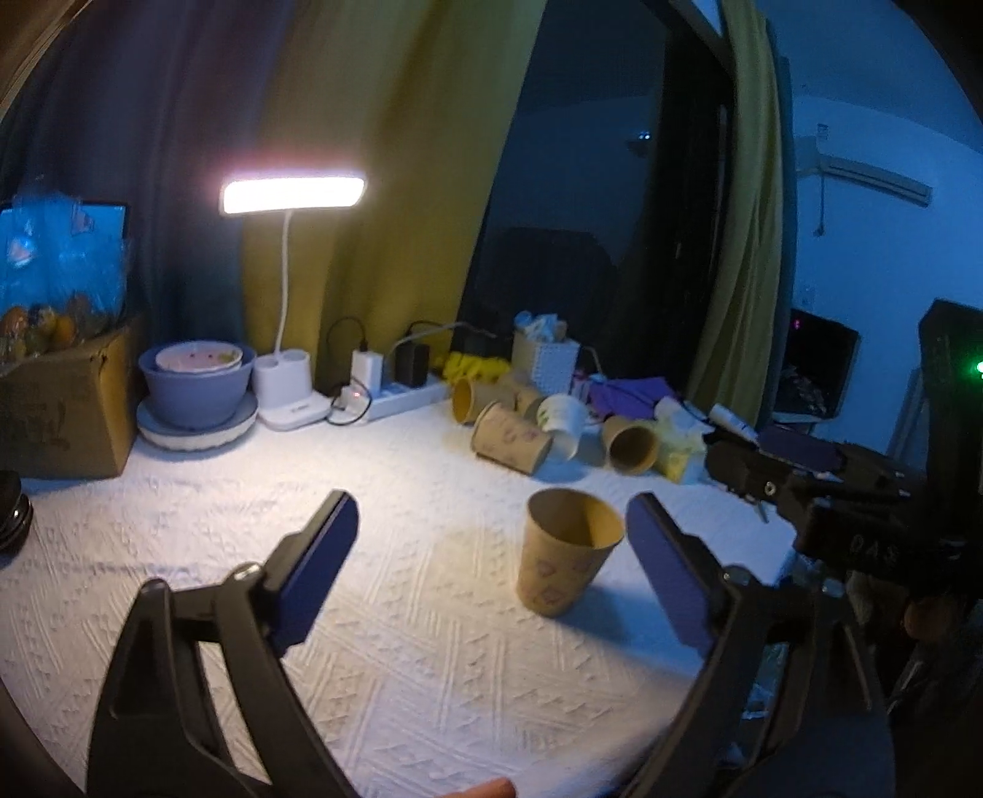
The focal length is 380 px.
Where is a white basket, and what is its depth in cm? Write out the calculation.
Pixel: (551, 364)
Edges: (511, 361), (574, 369)
Apparent size = √((574 − 511)² + (369 − 361)²) = 64 px
True size ≈ 12.0 cm
Depth = focal length × true size ÷ apparent size = 380 × 12.0 ÷ 64 = 71.2 cm
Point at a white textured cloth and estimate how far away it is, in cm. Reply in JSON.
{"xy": [428, 680], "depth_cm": 18.5}
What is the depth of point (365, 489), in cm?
36.7
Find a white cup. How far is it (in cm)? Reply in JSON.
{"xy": [561, 417], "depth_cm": 49.5}
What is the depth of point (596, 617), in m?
0.255
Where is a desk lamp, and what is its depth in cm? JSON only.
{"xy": [288, 400], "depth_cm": 47.3}
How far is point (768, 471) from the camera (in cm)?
12.3
